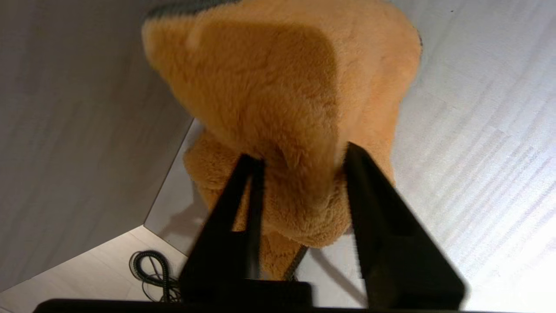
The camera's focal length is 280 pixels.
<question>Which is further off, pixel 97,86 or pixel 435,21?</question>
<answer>Pixel 435,21</answer>
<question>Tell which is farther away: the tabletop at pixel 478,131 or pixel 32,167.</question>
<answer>The tabletop at pixel 478,131</answer>
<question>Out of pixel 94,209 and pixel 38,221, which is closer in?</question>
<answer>Pixel 38,221</answer>
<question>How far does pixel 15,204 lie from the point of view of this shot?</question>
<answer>12.7 cm</answer>
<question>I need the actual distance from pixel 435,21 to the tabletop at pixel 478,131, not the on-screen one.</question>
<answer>7.6 cm</answer>
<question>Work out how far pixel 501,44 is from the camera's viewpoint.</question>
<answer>17.4 cm</answer>
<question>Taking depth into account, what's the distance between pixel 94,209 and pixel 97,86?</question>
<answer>8.9 cm</answer>
